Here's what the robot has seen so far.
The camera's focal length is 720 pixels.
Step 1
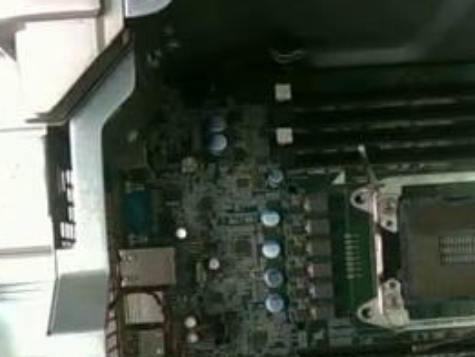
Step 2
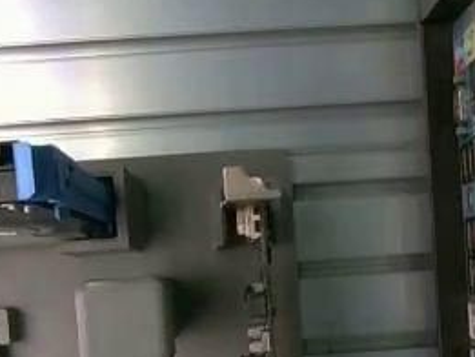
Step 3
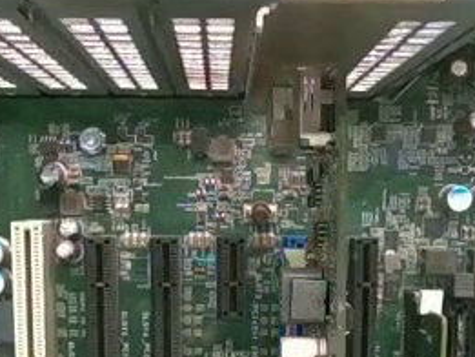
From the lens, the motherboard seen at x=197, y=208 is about 227 millimetres away.
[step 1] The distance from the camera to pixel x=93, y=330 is 199 millimetres.
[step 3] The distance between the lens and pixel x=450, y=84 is 229 millimetres.
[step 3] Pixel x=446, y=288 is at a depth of 216 millimetres.
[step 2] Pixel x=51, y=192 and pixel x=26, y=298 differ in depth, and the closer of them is pixel x=51, y=192.
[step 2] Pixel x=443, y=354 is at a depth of 345 millimetres.
